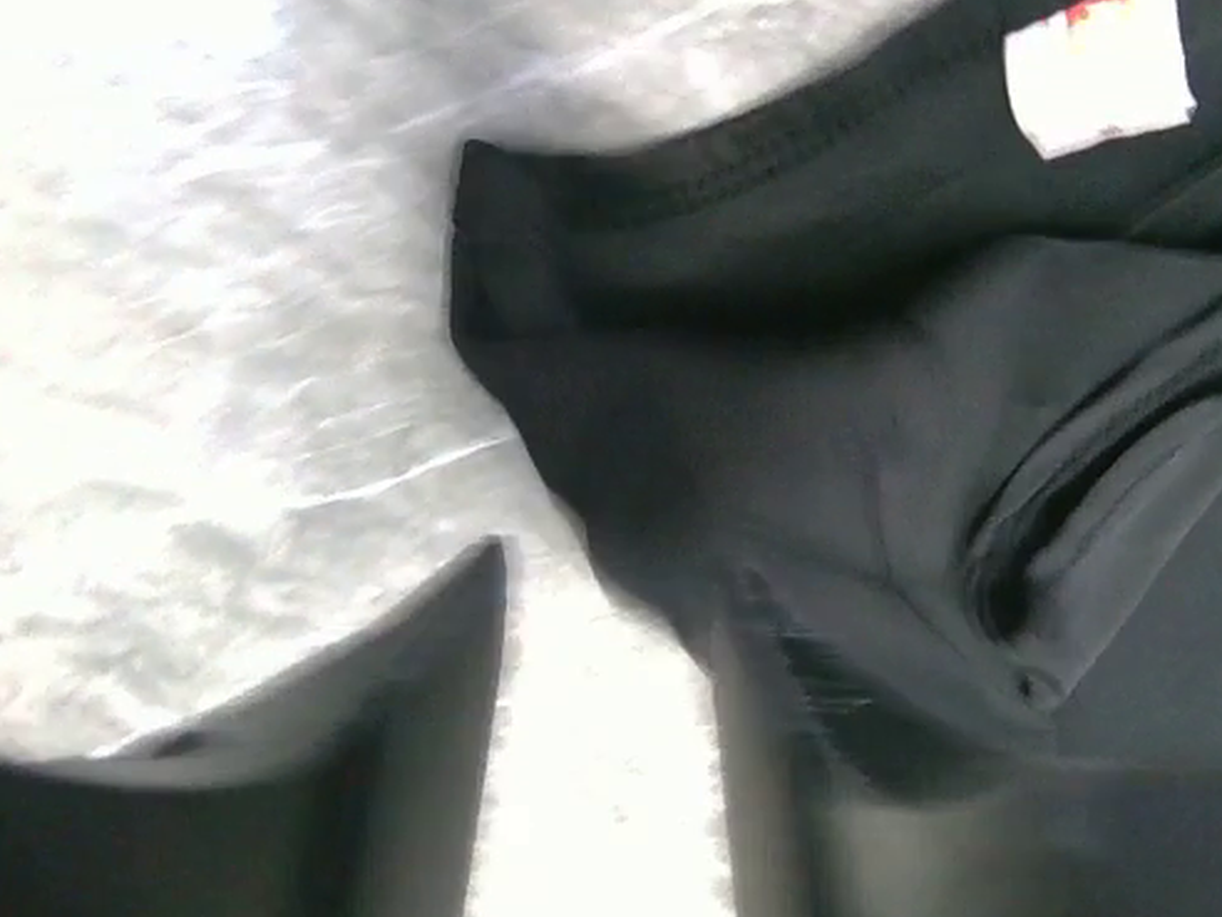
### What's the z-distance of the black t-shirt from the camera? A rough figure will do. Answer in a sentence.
Along the camera's viewing axis, the black t-shirt is 8 in out.

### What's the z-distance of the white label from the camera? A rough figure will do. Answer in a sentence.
Along the camera's viewing axis, the white label is 7 in out.

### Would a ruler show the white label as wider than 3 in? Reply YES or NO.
NO

